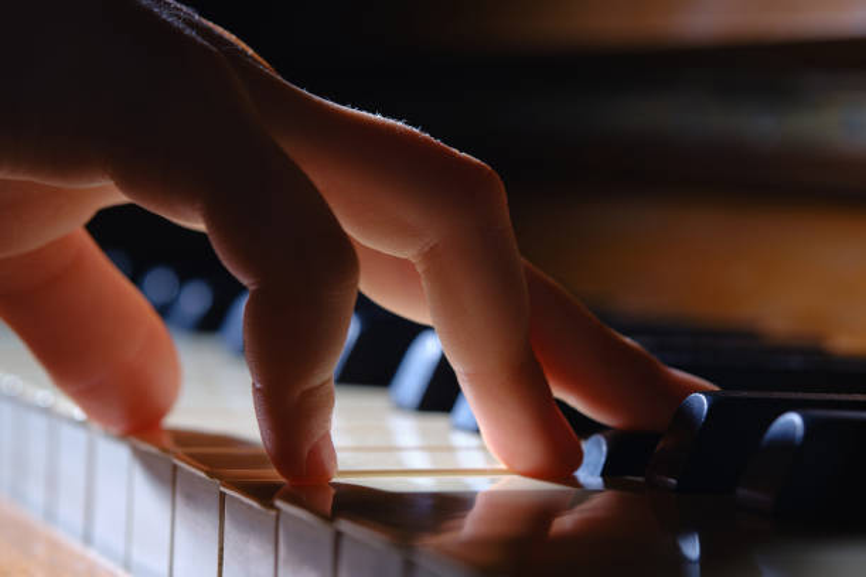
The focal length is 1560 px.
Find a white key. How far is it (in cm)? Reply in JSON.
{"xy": [111, 498], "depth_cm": 27.3}
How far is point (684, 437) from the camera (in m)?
0.230
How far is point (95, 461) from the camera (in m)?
0.281
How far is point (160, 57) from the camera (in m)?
0.221
